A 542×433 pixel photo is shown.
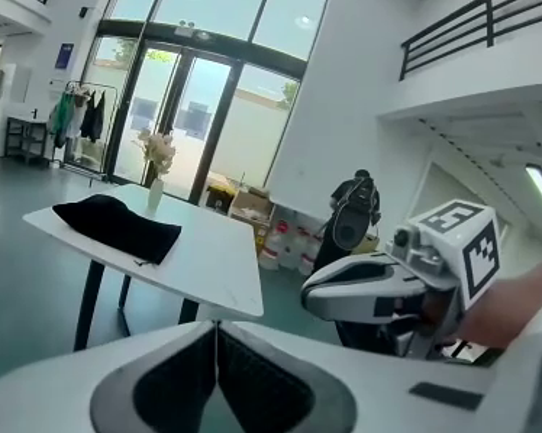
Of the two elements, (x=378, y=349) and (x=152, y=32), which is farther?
(x=152, y=32)

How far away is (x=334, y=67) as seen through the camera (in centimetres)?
286.0

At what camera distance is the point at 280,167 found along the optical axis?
123.27 inches

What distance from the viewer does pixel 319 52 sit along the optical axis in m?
2.800

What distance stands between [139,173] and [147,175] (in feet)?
0.504

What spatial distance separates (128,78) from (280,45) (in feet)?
7.982

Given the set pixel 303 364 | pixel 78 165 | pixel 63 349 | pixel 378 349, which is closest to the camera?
pixel 303 364

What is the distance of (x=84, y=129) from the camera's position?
2436 millimetres

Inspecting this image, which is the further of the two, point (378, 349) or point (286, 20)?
point (286, 20)

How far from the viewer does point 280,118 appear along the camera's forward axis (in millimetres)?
3212

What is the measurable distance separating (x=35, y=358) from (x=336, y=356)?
1.298 m

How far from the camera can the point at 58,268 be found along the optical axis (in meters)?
1.048

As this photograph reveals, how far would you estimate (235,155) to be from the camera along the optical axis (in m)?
3.229

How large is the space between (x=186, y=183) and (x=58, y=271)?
2.421 metres

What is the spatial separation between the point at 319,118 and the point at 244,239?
8.861 ft

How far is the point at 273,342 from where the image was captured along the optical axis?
0.290ft

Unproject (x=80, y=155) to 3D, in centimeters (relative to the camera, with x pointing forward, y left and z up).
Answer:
(283.9, 327.5, 110.8)

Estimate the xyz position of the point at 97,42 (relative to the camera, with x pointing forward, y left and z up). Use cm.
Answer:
(235.9, 274.3, 305.1)

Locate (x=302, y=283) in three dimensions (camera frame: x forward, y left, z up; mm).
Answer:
(2531, -374, -766)

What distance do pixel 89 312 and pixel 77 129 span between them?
340.4 cm

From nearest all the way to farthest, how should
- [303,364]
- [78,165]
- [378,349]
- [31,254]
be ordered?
[303,364] → [378,349] → [31,254] → [78,165]

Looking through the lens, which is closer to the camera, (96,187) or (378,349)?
(378,349)

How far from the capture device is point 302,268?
2.792 meters
